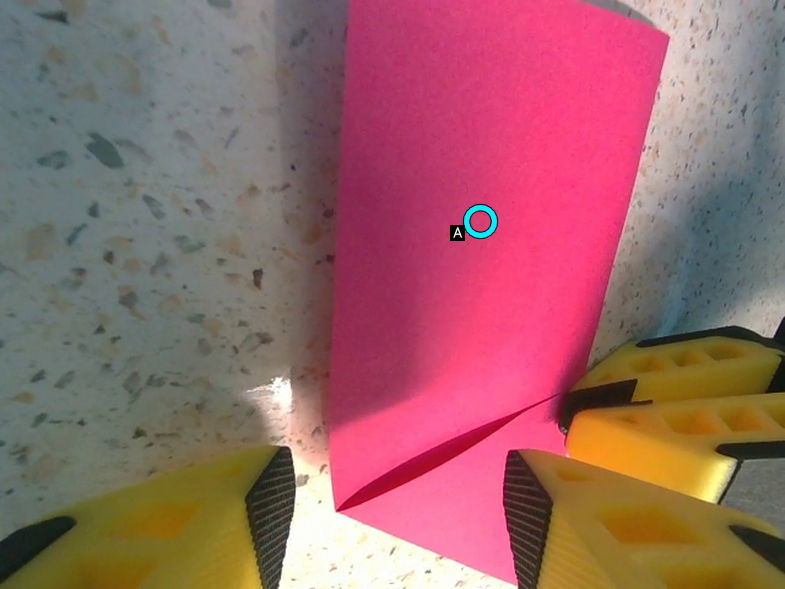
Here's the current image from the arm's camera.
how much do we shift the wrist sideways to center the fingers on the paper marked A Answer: Right: 1.7 cm
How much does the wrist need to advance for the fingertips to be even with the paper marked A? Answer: 3.4 cm
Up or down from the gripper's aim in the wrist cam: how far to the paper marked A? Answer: Up: 3.9 cm
